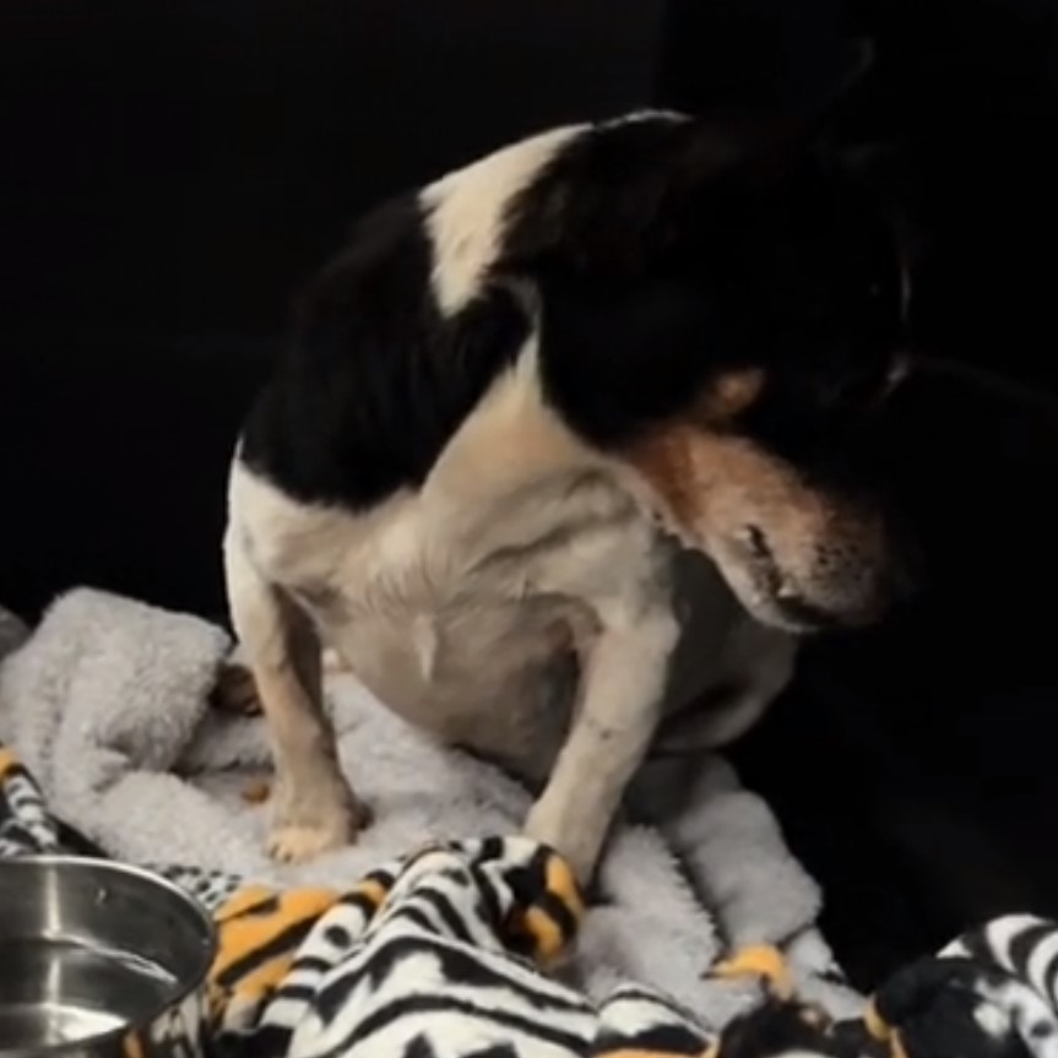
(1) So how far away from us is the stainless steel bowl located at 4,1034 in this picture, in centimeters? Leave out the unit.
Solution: 148.1
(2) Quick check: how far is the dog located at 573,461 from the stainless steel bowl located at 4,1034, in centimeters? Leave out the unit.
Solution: 30.9
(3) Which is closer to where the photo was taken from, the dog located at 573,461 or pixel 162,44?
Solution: dog located at 573,461
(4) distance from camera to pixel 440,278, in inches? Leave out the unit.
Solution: 61.3
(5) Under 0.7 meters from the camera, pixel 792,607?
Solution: no
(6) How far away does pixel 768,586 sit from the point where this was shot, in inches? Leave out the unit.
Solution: 61.5
